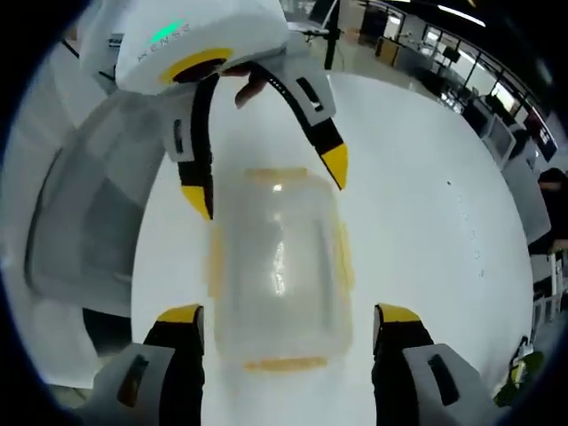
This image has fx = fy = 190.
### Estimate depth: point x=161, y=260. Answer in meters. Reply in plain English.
The depth of point x=161, y=260 is 0.206m.

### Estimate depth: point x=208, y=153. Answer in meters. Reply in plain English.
The depth of point x=208, y=153 is 0.140m.

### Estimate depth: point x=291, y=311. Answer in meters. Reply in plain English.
The depth of point x=291, y=311 is 0.193m.

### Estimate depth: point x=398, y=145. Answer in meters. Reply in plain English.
The depth of point x=398, y=145 is 0.327m.

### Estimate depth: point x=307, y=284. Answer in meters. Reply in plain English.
The depth of point x=307, y=284 is 0.207m.

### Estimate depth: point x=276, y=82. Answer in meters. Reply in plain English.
The depth of point x=276, y=82 is 0.091m.

